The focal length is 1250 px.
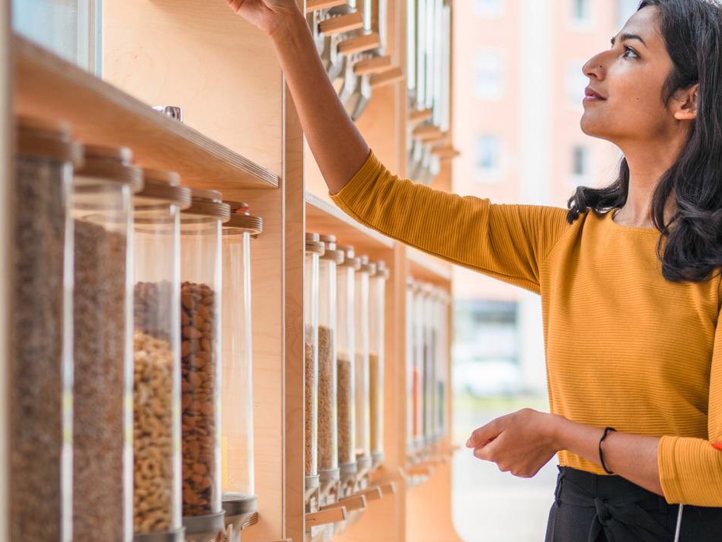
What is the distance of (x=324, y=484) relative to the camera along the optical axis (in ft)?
5.86

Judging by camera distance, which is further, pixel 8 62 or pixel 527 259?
pixel 527 259

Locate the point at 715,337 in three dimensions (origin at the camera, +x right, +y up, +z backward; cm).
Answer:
(43, -8, -147)

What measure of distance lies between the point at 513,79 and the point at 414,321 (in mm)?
1384

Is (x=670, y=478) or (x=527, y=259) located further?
(x=527, y=259)

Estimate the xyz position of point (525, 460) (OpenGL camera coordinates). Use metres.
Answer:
(0.19, -0.22, -1.47)

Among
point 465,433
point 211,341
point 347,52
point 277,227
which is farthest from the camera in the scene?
point 465,433

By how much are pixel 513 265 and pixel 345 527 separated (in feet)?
2.01

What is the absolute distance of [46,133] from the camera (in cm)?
91

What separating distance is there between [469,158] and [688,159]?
7.33ft

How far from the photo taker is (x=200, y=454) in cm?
120

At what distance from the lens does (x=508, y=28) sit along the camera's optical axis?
12.6 ft

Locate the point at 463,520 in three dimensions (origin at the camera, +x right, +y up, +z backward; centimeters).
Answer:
(32, -77, -381)

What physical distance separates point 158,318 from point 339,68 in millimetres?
983

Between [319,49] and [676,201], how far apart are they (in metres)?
0.60

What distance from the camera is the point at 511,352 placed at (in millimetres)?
3841

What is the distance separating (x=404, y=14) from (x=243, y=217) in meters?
1.28

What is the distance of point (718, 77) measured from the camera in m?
1.62

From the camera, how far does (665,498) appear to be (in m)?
1.44

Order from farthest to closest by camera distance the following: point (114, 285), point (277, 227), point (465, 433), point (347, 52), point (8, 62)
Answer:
point (465, 433) → point (347, 52) → point (277, 227) → point (114, 285) → point (8, 62)

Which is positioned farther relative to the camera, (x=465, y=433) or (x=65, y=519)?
(x=465, y=433)

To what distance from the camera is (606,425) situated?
61.4 inches

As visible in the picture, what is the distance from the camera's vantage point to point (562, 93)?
12.6 ft
